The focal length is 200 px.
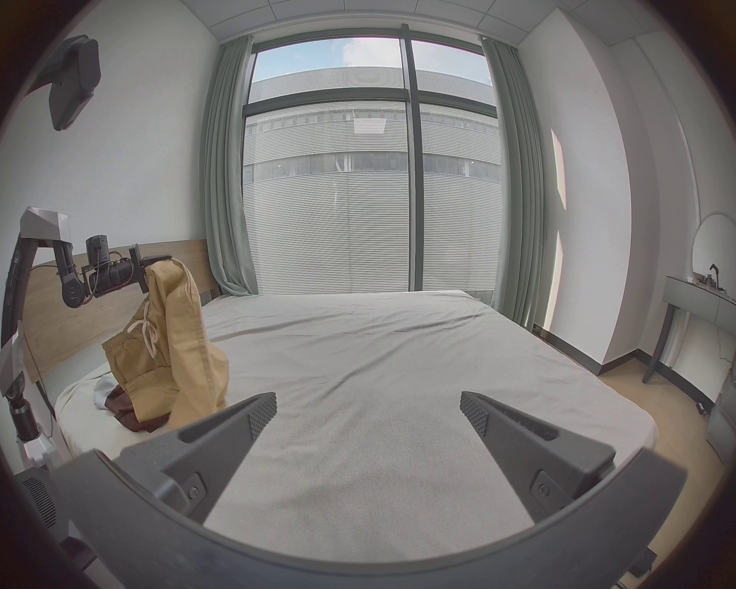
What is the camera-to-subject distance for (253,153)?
1295 millimetres

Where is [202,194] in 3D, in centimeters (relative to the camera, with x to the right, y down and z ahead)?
(-128.1, -77.8, 115.2)

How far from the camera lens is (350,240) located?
60.34 inches

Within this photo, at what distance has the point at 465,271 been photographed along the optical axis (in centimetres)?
150.1

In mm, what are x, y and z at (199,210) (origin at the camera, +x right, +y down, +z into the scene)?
(-1322, -664, 1193)

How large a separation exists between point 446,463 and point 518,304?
1.62m

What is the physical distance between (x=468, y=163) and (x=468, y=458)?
180.5cm

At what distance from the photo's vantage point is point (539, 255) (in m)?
1.32

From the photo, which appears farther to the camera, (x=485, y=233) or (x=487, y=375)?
(x=485, y=233)

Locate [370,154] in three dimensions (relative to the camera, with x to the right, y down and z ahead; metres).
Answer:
(0.025, -1.109, 1.370)

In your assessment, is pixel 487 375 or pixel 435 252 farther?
pixel 435 252

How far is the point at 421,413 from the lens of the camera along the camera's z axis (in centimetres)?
41.1

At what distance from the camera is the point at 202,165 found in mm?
1093

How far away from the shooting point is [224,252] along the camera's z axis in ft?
4.21

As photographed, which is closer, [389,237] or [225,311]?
[225,311]

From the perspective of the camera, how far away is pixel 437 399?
0.45 m

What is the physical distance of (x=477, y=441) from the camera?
31.3 centimetres

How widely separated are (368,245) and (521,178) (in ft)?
4.49

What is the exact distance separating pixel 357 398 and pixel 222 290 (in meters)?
1.51

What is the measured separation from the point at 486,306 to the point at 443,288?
43.8 centimetres

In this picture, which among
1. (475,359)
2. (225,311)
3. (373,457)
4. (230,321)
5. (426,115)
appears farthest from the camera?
(426,115)

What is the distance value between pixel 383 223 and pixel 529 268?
126.0cm

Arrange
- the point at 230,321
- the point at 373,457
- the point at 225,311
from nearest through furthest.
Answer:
the point at 373,457 → the point at 230,321 → the point at 225,311
